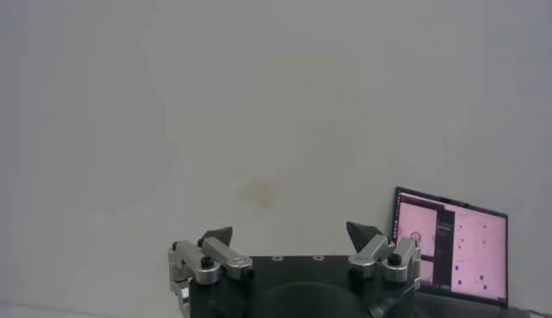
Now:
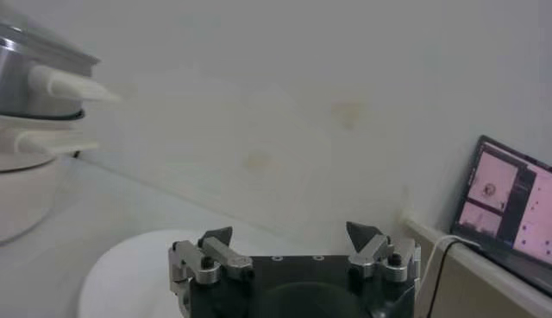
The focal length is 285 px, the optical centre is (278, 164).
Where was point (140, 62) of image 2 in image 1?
[38, 182]
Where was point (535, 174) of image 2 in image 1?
[453, 213]
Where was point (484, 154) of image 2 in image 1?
[402, 204]
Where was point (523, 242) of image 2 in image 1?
[459, 282]
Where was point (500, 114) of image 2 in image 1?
[407, 164]
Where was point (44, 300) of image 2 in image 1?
out of view
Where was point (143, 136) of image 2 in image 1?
[48, 257]
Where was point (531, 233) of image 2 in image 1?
[465, 272]
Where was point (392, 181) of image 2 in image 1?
[321, 249]
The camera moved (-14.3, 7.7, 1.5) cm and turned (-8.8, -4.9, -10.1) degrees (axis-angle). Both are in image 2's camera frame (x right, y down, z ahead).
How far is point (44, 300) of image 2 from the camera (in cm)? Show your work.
Same point in image 1: out of view, so can't triangulate
Estimated depth ~ 26.4 cm
